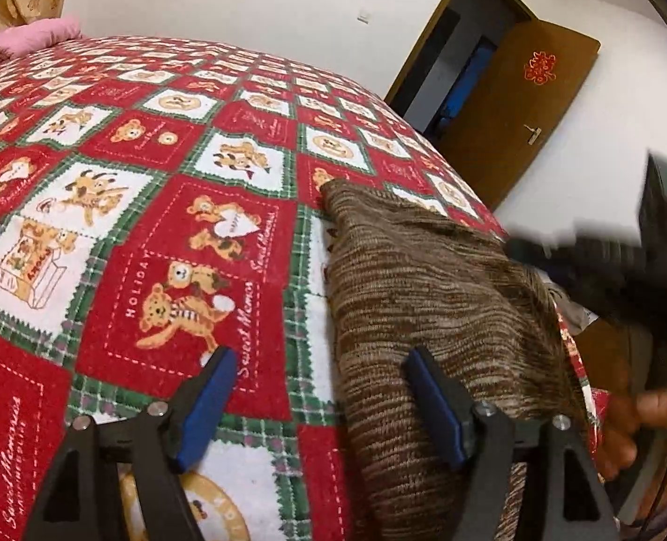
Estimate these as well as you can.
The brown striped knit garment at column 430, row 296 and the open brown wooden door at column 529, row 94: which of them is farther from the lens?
the open brown wooden door

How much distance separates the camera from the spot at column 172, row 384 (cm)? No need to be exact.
about 9 cm

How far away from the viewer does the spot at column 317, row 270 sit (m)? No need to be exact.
about 0.17 m

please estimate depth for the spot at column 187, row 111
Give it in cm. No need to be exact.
about 25 cm

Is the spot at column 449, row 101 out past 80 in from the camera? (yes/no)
yes

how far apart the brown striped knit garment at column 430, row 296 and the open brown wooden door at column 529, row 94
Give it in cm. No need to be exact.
about 244 cm

